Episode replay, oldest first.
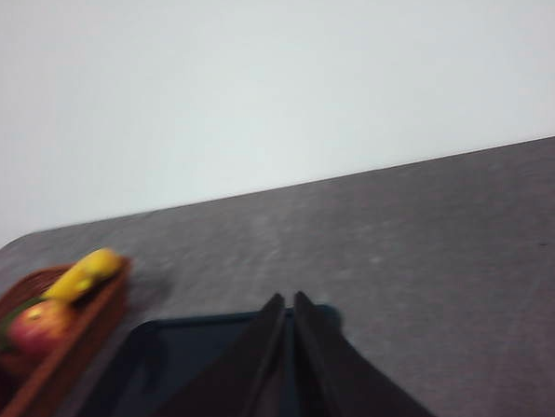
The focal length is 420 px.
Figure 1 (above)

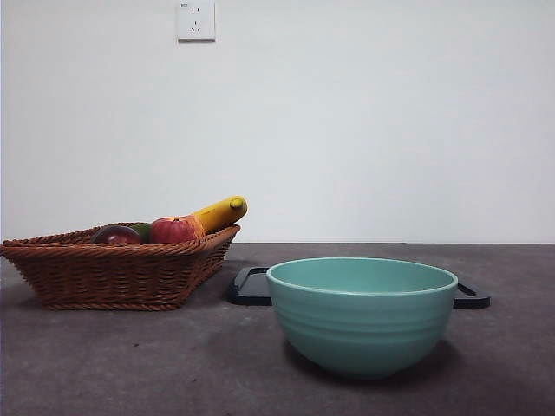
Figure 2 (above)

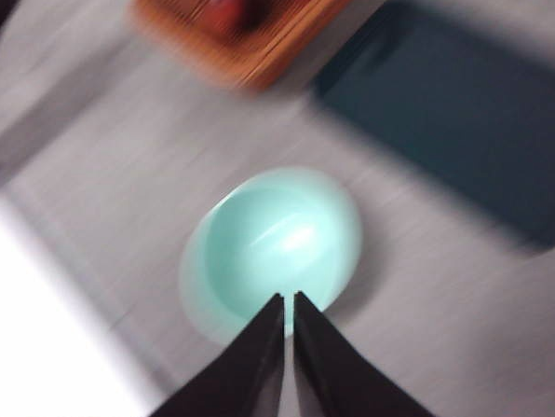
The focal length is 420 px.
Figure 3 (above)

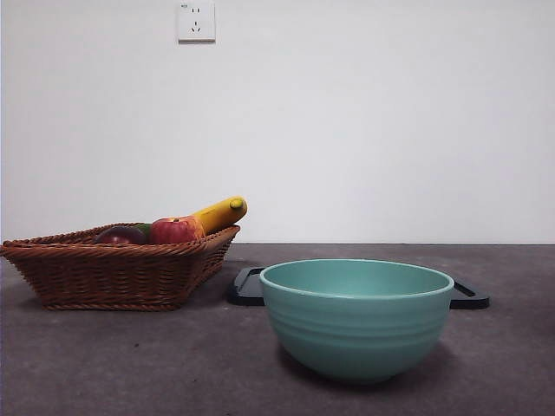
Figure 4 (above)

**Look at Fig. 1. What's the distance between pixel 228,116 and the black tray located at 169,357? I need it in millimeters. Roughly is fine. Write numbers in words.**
Four hundred thirty-eight millimetres

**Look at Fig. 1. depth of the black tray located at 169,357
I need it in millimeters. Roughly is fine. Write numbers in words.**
Four hundred seventy-nine millimetres

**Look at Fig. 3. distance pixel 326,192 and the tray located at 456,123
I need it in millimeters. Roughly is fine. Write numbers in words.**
One hundred thirty-four millimetres

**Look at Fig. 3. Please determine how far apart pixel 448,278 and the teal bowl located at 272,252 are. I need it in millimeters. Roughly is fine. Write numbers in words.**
One hundred forty-six millimetres

